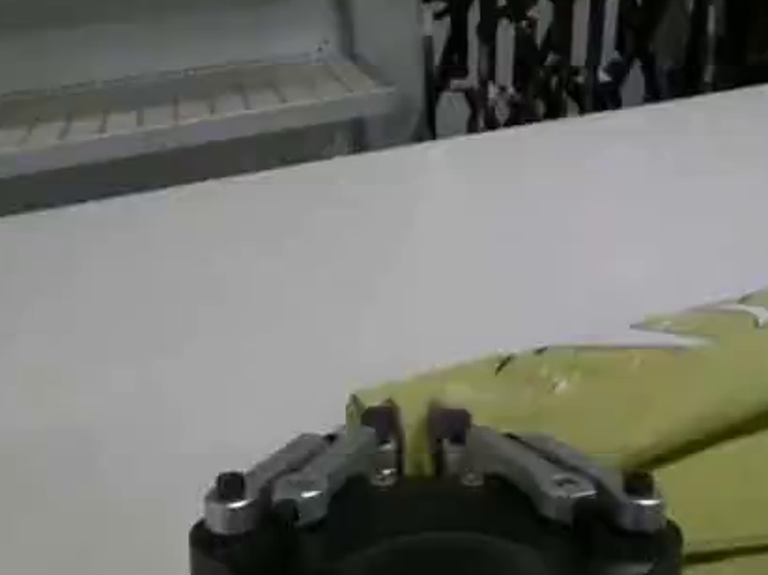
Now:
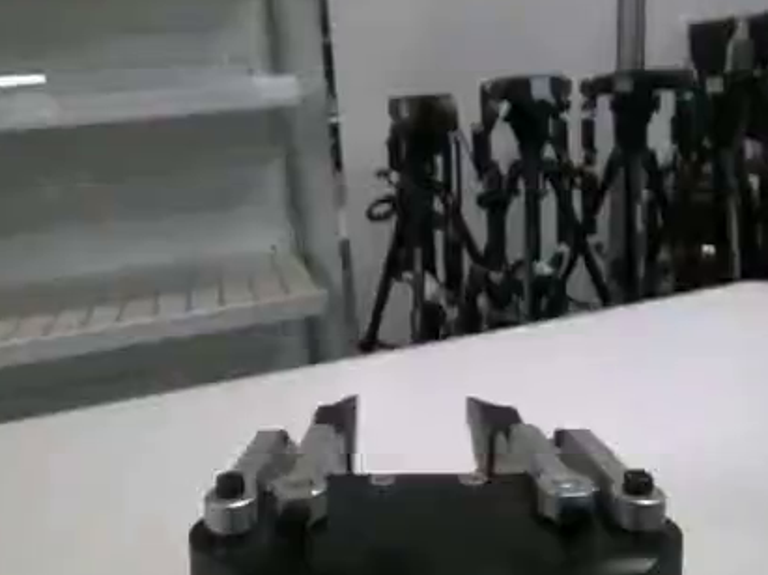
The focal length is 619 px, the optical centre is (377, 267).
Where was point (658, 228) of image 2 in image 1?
[723, 32]
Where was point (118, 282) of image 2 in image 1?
[160, 85]
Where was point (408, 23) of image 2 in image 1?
out of view
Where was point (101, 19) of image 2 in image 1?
out of view
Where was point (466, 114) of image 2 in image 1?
out of view
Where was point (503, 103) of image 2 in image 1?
out of view
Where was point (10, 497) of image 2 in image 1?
[183, 252]
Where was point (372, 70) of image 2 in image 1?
out of view
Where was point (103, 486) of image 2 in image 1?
[278, 241]
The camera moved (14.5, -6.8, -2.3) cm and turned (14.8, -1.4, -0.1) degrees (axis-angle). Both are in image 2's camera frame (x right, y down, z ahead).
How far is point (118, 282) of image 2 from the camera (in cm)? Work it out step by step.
Match in image 1: (160, 85)
Lens distortion: small
Corrected for the turn = (160, 85) rotated by (-14.8, 1.4, 0.1) degrees = (185, 250)
Shift in x = 185 - 118 = 67 px
Pixels from centre = 185 - 377 = -192 px
Depth = (focal length × move right - pixels from centre × move ahead) / shift = (619 × 14.5 - (-192) × (-2.3)) / 67 = (8975.5 - 441.6) / 67 = 8533.9 / 67 = 127.4 cm
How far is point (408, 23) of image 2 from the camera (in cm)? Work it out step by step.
Match in image 1: out of view, so can't triangulate
Depth by eye ≈ 160.5 cm
